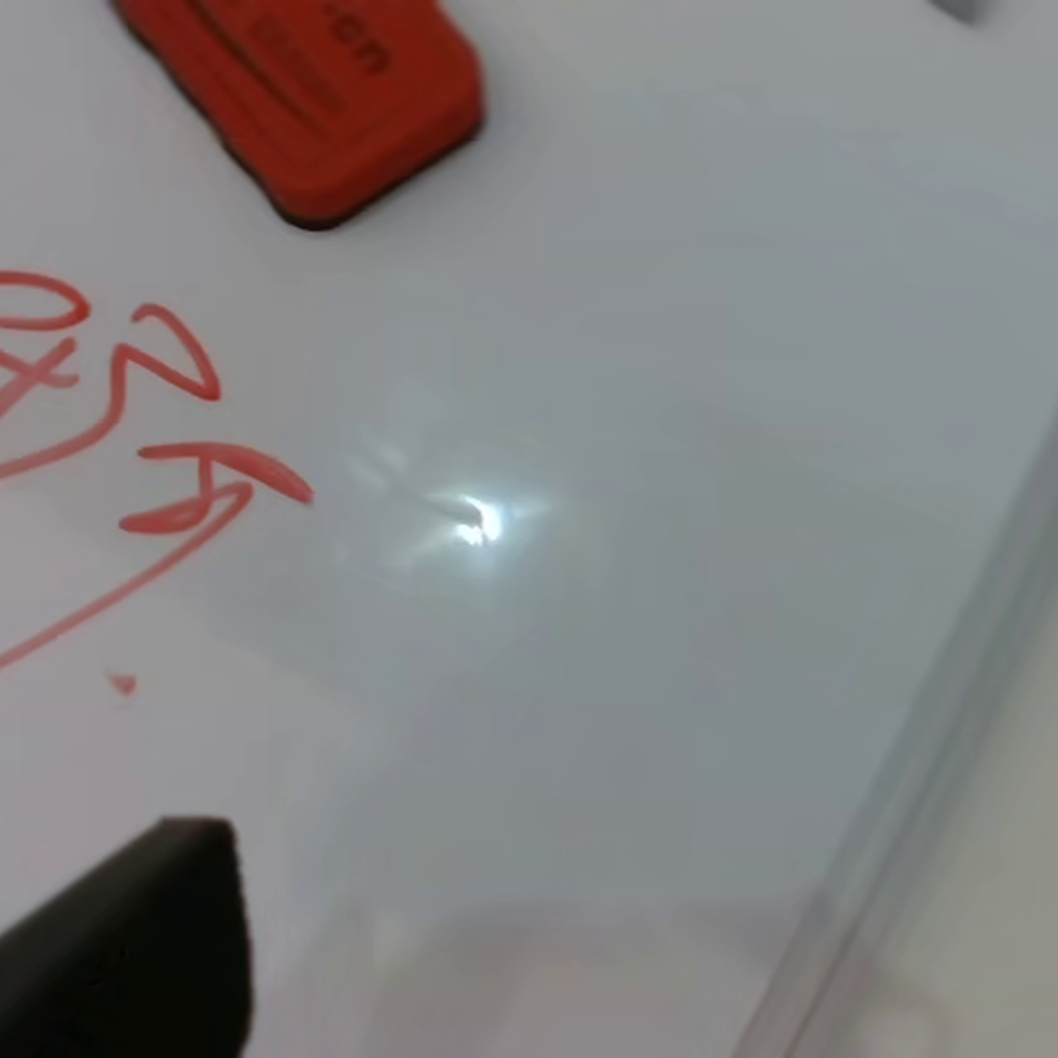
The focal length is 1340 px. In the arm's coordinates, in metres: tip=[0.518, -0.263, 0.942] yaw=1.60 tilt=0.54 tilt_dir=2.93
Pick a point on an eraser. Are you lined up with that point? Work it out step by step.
Eraser: at (336, 98)
Where the gripper would land: (555, 765)
Error right in the image: about -0.055 m
Error up in the image: about 0.155 m
Image right, in the arm's axes = (cos(yaw), sin(yaw)) = (cos(1.60), sin(1.60)) = (-0.029, 1.000)
Image up, in the arm's axes = (-sin(yaw), cos(yaw)) = (-1.000, -0.029)
Move = error right * image right + error up * image up = -0.055 * (-0.029, 1.000) + 0.155 * (-1.000, -0.029) = (-0.153, -0.059) m
Target = tip + move = (0.518, -0.263) + (-0.153, -0.059) = (0.365, -0.322) m
Distance to move = sqrt((-0.153)^2 + (-0.059)^2) = 0.164 m
Lined up (within 0.02 m)? 0.164 >= 0.02, so no
